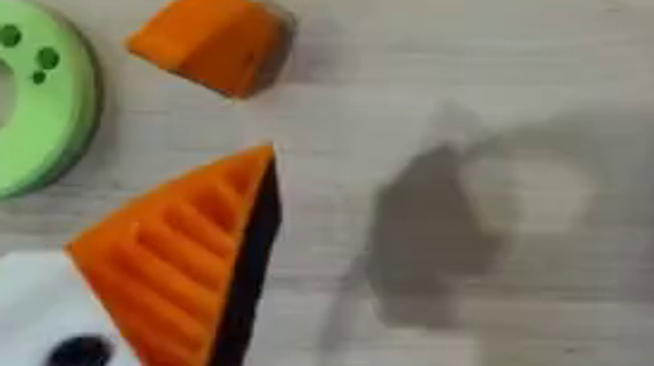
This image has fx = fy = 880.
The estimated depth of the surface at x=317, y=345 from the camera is 387 millimeters.
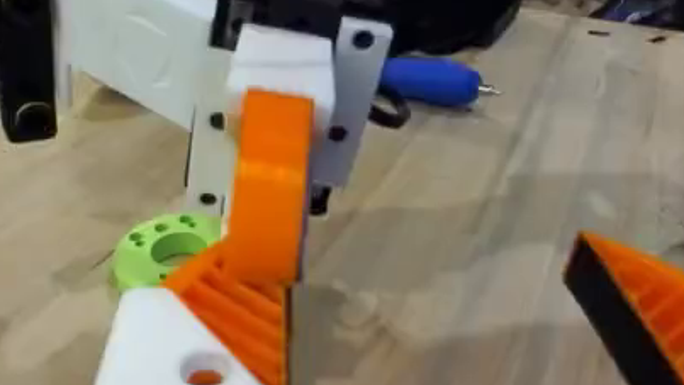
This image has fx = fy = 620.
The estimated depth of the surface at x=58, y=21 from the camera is 287 millimeters.
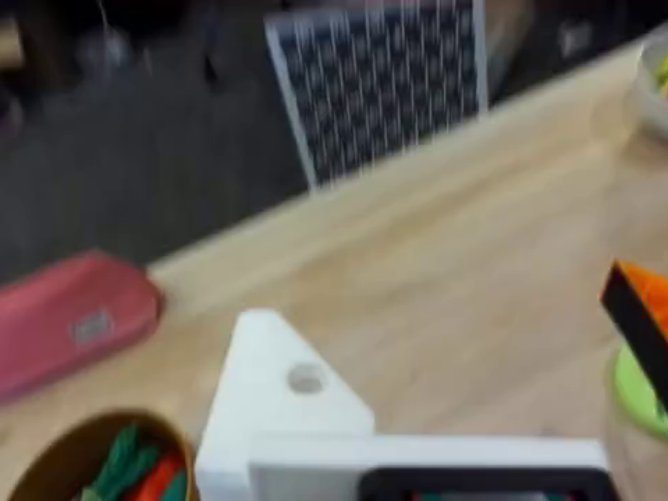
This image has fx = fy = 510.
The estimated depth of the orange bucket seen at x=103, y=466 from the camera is 421 millimeters.
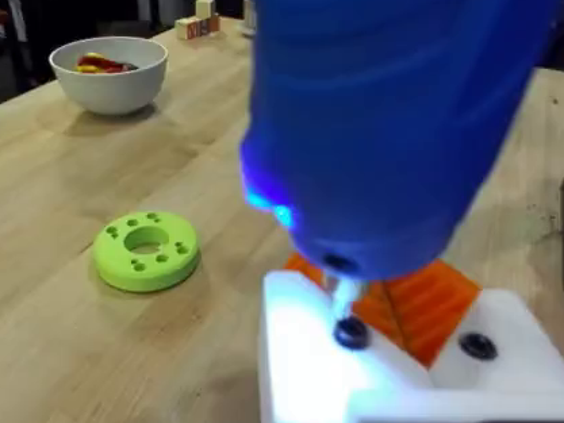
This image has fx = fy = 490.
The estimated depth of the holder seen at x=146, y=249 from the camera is 425 millimeters.
